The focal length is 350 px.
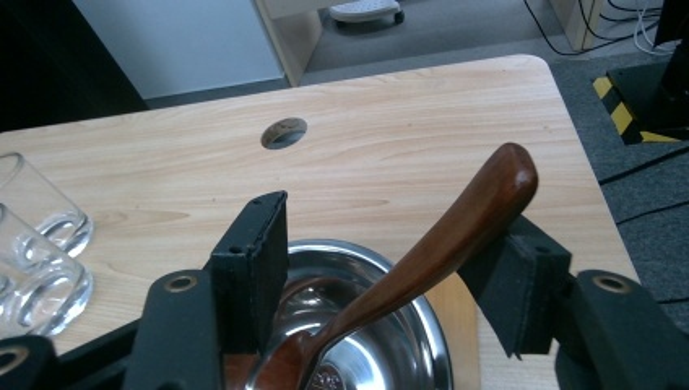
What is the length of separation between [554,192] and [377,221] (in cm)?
11.8

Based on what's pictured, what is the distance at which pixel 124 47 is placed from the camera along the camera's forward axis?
1561 millimetres

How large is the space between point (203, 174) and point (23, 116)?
151.3 centimetres

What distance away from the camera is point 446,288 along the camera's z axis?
0.662ft

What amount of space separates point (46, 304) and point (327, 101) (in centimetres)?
29.1

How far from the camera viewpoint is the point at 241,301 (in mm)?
72

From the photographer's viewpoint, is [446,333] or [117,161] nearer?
[446,333]

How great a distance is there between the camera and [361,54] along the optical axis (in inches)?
65.35

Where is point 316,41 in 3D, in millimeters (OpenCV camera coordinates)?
(-144, -809, 1855)

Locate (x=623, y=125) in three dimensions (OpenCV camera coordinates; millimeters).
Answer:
(804, -199, 1005)

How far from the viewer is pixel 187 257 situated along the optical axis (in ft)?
0.908

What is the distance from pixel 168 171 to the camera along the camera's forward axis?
366mm

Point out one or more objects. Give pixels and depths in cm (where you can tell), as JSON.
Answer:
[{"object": "dark red-brown wooden spoon", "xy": [439, 252]}, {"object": "shiny steel bowl", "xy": [407, 358], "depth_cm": 16.1}]

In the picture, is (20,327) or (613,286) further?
(20,327)

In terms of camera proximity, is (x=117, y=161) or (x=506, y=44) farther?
(x=506, y=44)

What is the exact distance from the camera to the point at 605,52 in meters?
1.243

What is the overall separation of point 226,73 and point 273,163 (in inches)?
57.72

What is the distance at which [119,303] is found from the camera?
0.864ft
